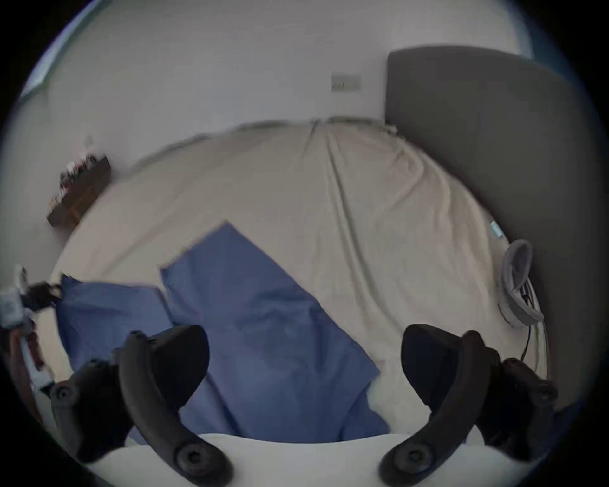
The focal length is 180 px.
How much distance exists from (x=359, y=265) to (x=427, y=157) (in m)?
0.578

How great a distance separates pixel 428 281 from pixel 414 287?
29 mm

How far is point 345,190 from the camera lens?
0.399 meters

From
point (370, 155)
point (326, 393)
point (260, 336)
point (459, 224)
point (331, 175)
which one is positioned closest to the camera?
point (326, 393)

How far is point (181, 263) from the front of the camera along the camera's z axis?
29.3 cm

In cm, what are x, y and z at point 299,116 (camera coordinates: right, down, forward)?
(-3.0, -77.2, 91.5)

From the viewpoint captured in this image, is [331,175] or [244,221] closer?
[244,221]

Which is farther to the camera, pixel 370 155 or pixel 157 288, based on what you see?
pixel 370 155

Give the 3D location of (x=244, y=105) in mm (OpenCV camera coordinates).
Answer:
(-360, -830, 831)

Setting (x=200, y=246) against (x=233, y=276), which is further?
(x=200, y=246)

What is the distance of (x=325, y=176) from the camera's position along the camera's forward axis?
1.455 ft

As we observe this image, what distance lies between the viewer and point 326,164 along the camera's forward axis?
0.487 meters

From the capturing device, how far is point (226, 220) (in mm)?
361

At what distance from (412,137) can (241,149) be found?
0.765 m

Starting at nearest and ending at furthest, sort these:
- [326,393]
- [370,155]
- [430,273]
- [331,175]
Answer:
[326,393]
[430,273]
[331,175]
[370,155]

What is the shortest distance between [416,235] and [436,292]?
118 millimetres

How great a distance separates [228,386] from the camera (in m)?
0.164

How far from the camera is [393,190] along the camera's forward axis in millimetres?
392

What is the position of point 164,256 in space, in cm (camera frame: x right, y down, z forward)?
(-29.5, 2.6, 30.8)

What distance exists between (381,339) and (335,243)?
0.549 feet

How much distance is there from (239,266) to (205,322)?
105 mm

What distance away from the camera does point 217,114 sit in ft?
2.780

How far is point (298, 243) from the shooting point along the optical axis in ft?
1.002
